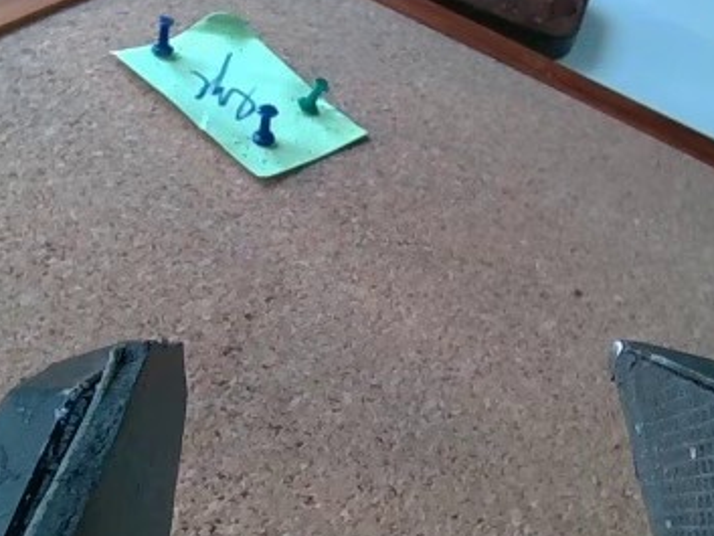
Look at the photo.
**Distance of the tray at (494, 19) from the lens?**
0.380 m.

**Compare the depth of the spot at (221, 338) and the spot at (316, 211); which is closer to the camera?**
The spot at (221, 338).

**Can you tell how far the spot at (605, 241) is from the camera?**
0.270 m.

**Say the depth of the spot at (502, 231).**
0.260 m.

